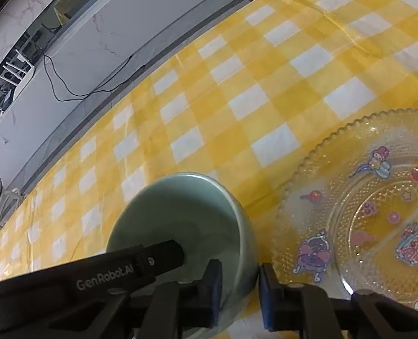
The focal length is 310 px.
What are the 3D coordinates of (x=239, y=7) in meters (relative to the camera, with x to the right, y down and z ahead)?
(0.104, -0.624, 1.087)

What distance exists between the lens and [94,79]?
1.410 m

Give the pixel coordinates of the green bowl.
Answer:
(183, 215)

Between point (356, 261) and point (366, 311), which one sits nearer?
point (366, 311)

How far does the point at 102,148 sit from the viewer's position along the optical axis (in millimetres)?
340

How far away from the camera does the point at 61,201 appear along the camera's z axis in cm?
34.5

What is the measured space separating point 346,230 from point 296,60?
0.148 meters

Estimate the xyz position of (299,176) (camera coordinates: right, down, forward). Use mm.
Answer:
(55, 3, 186)

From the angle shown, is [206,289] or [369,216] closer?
[206,289]

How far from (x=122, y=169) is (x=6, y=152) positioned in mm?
1622

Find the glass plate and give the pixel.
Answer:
(413, 224)

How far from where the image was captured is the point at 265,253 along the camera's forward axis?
0.174 metres

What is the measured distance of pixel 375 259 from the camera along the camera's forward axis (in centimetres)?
13.6

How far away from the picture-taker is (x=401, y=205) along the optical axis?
0.140m

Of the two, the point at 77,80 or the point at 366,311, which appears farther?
the point at 77,80

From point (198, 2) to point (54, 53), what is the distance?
27.05 inches

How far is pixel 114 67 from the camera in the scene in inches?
55.35

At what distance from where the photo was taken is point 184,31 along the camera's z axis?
1.222 metres

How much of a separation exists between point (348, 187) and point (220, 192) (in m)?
0.076
